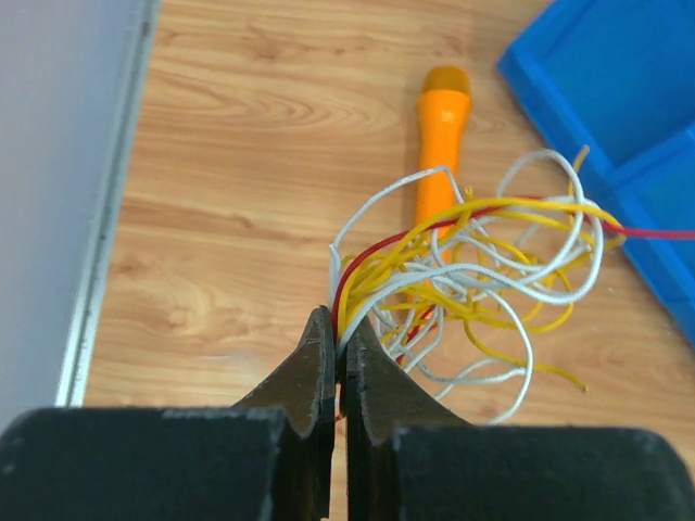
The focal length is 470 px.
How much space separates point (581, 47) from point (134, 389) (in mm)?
528

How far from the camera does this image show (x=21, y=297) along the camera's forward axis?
35.7cm

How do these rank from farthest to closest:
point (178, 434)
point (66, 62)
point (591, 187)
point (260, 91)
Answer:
point (260, 91) > point (591, 187) > point (66, 62) > point (178, 434)

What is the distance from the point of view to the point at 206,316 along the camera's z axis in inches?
15.96

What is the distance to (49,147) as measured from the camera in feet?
1.192

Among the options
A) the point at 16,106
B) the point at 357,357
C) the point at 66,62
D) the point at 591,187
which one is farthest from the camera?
the point at 591,187

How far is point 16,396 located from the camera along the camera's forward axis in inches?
14.52

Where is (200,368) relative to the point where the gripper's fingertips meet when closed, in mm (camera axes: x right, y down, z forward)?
(-124, 73, 249)

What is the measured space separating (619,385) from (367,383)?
16.46 inches

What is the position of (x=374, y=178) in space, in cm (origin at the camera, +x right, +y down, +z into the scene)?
(2.4, -7.6, 43.6)

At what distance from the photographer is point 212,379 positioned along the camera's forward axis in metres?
0.397

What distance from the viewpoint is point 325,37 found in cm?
45.6

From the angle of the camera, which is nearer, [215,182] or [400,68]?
[215,182]

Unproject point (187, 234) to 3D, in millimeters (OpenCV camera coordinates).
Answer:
(-142, -23, 416)

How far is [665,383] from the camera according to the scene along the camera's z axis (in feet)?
1.381

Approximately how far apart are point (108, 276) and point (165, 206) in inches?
3.08

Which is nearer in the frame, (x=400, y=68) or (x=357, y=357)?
(x=357, y=357)

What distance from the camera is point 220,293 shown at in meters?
0.410

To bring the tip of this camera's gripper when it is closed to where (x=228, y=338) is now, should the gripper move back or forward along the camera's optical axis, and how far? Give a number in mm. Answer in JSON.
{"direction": "forward", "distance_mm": 254}

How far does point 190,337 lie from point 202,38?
282mm

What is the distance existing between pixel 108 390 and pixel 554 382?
0.386 metres

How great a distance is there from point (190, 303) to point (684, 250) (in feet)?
1.501

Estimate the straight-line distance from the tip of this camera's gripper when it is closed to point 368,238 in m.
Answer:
0.280

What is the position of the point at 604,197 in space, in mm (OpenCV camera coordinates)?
(222, -55, 405)

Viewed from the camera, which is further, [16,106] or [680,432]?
[680,432]

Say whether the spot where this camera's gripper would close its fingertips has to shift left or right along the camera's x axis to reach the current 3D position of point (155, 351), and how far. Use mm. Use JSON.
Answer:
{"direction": "left", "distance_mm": 162}

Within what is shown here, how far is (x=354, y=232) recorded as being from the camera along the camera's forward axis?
1.396 feet
